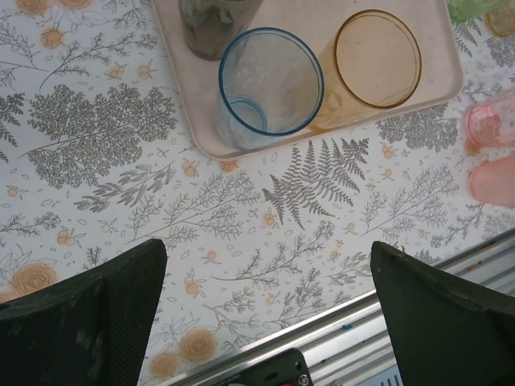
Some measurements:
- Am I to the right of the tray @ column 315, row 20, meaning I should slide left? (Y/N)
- N
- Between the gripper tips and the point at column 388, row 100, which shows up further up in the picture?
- the point at column 388, row 100
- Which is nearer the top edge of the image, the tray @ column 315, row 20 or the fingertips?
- the tray @ column 315, row 20
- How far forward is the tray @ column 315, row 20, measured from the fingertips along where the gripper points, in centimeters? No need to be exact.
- 36 centimeters
